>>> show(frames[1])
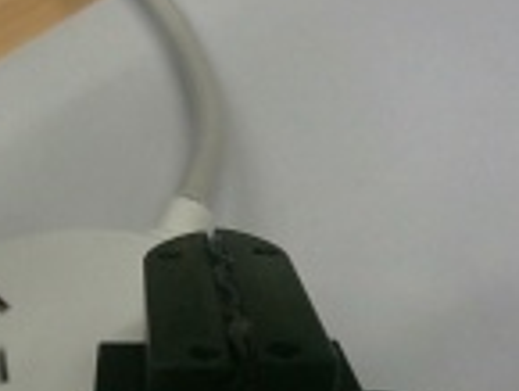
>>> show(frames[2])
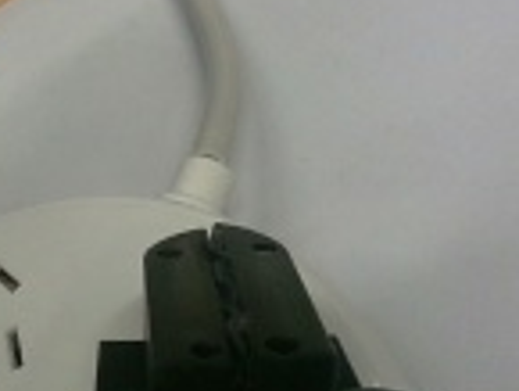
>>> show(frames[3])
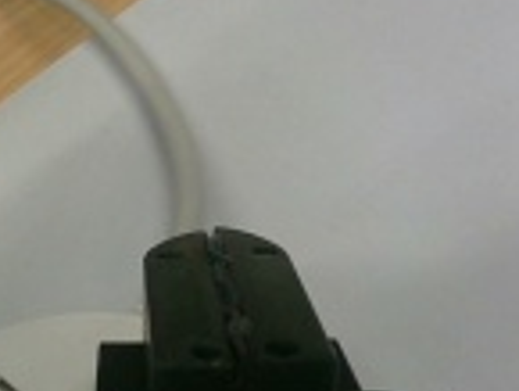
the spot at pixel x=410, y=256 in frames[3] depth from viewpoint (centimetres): 17.2
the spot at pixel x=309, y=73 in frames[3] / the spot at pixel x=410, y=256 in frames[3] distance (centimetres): 6.2
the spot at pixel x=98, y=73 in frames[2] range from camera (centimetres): 19.4
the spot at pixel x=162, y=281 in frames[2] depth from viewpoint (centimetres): 9.4
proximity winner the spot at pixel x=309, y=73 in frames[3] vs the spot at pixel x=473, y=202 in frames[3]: spot at pixel x=473, y=202 in frames[3]
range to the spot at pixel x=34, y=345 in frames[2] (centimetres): 11.9
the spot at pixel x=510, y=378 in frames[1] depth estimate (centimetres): 13.9
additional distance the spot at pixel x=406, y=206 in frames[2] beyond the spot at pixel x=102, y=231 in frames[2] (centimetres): 2.2
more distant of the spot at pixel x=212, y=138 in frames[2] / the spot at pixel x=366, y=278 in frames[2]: spot at pixel x=212, y=138 in frames[2]
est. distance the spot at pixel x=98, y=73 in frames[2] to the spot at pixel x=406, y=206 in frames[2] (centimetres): 8.6
